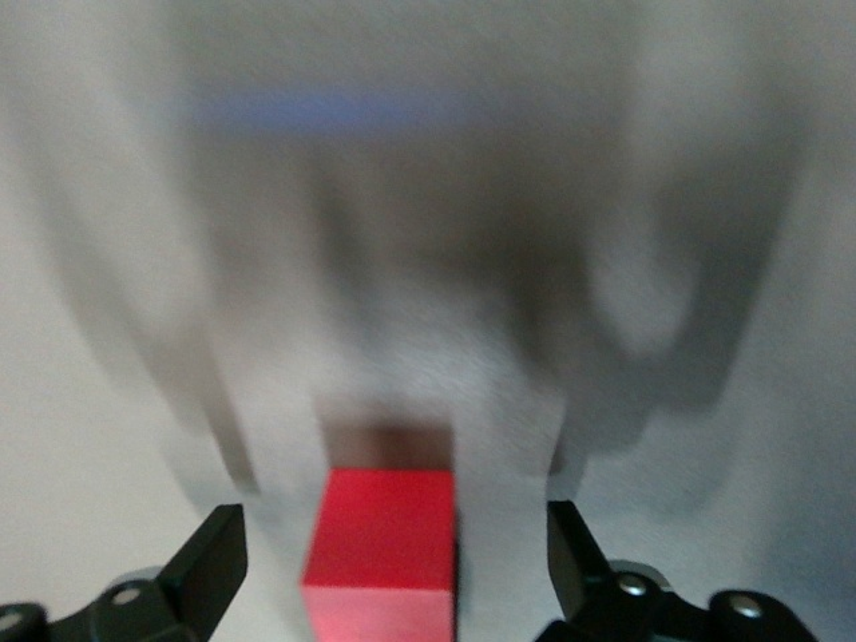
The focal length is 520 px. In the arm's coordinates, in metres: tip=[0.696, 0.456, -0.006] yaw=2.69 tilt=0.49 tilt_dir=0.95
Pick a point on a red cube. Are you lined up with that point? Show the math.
Red cube: at (384, 550)
Spot straight below the gripper: (397, 511)
Gap right in the image ≈ 0.001 m
Gap up in the image ≈ 0.017 m (measured parallel to the ground, though from here the point appears below the landing spot)
Image right, in the arm's axes = (cos(yaw), sin(yaw)) = (cos(2.69), sin(2.69)) = (-0.900, 0.436)
Image up, in the arm's axes = (-sin(yaw), cos(yaw)) = (-0.436, -0.900)
Move = gap right · image right + gap up · image up = 0.001 · (-0.900, 0.436) + 0.017 · (-0.436, -0.900) = (-0.008, -0.015) m
New position = tip + move = (0.696, 0.456) + (-0.008, -0.015) = (0.688, 0.441) m
Length of the move = √((-0.008)² + (-0.015)²) = 0.017 m
Lined up (within 0.02 m)? 0.017 < 0.02, so yes
